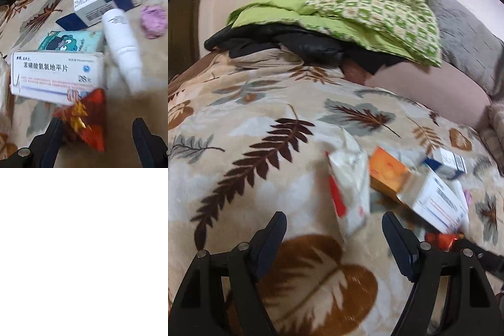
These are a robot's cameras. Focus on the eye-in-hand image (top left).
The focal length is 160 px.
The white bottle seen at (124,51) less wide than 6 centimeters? yes
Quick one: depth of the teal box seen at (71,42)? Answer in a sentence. From where the picture was taken, the teal box seen at (71,42) is about 17.5 centimeters away.
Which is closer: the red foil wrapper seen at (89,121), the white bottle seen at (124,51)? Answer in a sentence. Measured from the camera, the closer of the red foil wrapper seen at (89,121) and the white bottle seen at (124,51) is the red foil wrapper.
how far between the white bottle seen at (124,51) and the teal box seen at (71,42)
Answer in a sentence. The actual distance between the white bottle seen at (124,51) and the teal box seen at (71,42) is close to 6.4 centimeters.
